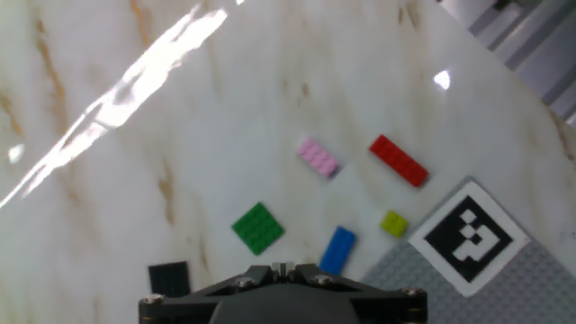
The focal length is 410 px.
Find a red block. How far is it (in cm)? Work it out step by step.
Location: (384, 148)
Opposite edges: (375, 141), (423, 181)
Size in pixels = √((423 − 375)² + (181 − 141)²) = 62 px
Physical size ≈ 4.9 cm
Distance from the camera = focal length × physical size / size in pixels = 410 × 4.9 / 62 = 32.4 cm
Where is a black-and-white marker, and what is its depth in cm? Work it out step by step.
Location: (469, 239)
Opposite edges: (438, 270), (501, 207)
Size in pixels = √((501 − 438)² + (270 − 207)²) = 89 px
Physical size ≈ 7.1 cm
Distance from the camera = focal length × physical size / size in pixels = 410 × 7.1 / 89 = 32.7 cm
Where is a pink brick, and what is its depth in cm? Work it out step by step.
Location: (322, 162)
Opposite edges: (302, 144), (332, 171)
Size in pixels = √((332 − 302)² + (171 − 144)²) = 40 px
Physical size ≈ 3.3 cm
Distance from the camera = focal length × physical size / size in pixels = 410 × 3.3 / 40 = 33.8 cm
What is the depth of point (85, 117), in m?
0.347
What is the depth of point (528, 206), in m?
0.327
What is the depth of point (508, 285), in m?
0.326
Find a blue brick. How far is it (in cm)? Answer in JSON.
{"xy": [343, 239], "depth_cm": 32.8}
